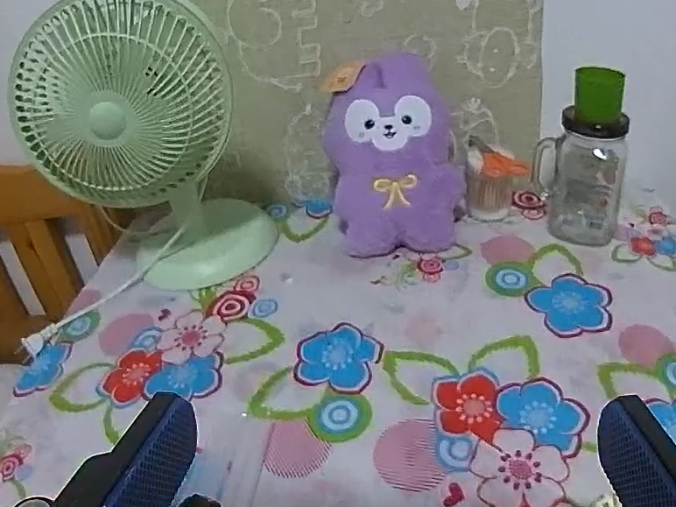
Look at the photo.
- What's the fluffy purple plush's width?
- 4.7 inches
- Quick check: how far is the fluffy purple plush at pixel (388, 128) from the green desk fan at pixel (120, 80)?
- 10.8 inches
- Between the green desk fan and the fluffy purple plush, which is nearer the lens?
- The green desk fan
